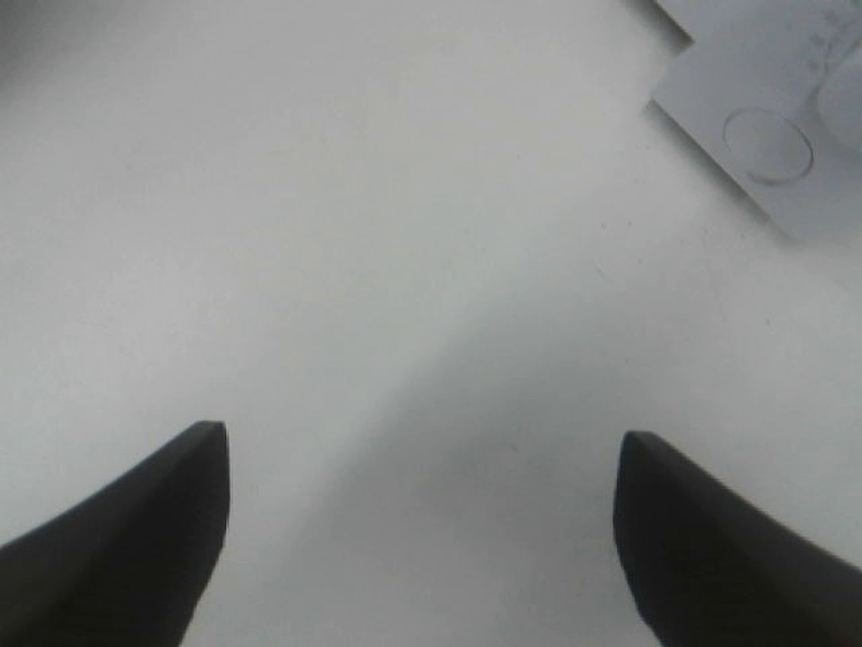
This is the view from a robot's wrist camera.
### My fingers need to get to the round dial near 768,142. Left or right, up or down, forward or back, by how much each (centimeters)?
13.0 to the right; 3.6 up; 15.7 forward

